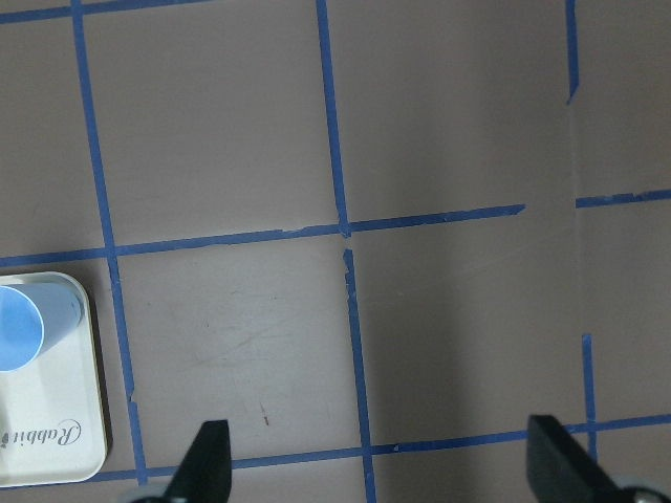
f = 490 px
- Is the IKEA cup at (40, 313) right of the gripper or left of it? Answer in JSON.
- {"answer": "left"}
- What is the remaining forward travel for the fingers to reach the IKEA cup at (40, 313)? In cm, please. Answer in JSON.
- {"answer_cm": 25.6}
